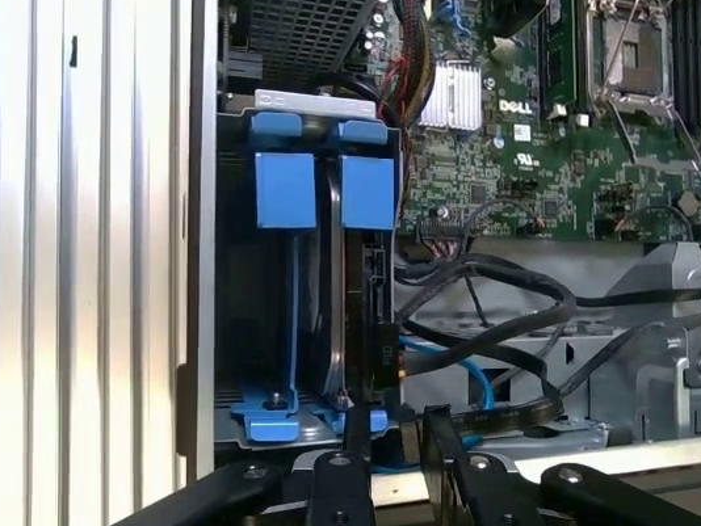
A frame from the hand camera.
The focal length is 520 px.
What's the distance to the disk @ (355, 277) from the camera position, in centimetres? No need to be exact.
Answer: 19 cm
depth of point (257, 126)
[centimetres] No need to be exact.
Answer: 18 cm
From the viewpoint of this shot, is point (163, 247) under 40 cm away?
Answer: yep
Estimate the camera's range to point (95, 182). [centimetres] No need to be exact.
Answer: 32 cm
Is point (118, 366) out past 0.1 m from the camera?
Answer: yep
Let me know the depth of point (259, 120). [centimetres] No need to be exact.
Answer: 18 cm
